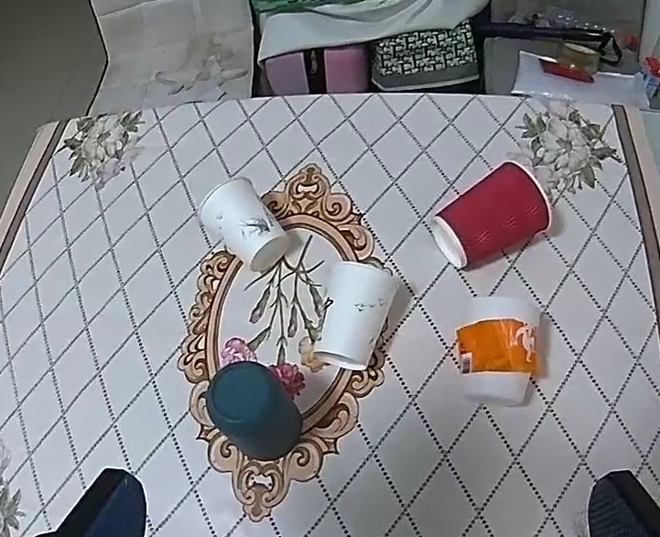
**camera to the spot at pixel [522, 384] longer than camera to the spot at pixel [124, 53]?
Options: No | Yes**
No

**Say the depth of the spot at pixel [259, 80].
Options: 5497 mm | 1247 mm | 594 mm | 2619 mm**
1247 mm

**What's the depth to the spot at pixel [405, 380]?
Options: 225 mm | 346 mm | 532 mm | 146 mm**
532 mm

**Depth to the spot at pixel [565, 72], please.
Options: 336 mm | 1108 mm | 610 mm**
1108 mm

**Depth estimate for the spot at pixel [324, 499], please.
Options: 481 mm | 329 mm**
481 mm

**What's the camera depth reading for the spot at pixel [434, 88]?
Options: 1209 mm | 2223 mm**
1209 mm

